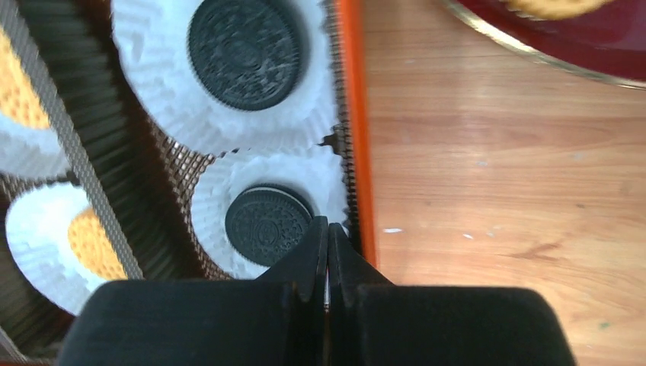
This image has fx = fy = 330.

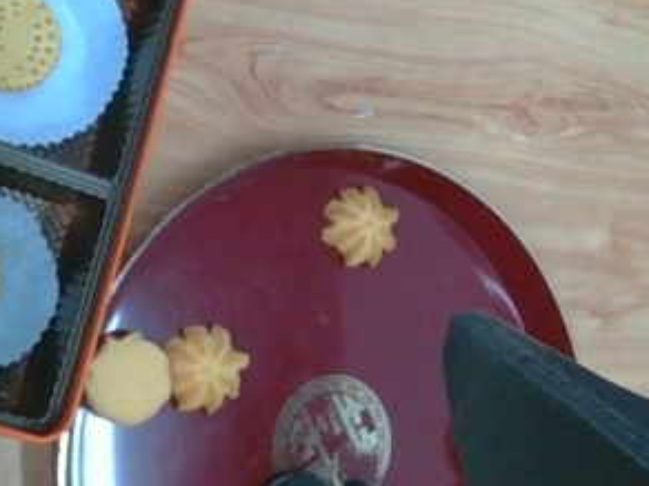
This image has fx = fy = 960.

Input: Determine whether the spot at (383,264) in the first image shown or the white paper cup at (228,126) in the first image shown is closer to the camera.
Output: The white paper cup at (228,126) in the first image shown
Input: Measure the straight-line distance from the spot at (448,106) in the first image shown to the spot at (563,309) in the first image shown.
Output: 13.6 cm
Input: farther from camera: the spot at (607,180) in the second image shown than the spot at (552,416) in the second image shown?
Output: Yes
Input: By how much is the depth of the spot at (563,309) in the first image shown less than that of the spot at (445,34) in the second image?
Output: 37.4 cm
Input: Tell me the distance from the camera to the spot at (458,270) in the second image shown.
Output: 54.8 cm
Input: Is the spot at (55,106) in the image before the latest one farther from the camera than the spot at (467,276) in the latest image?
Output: No
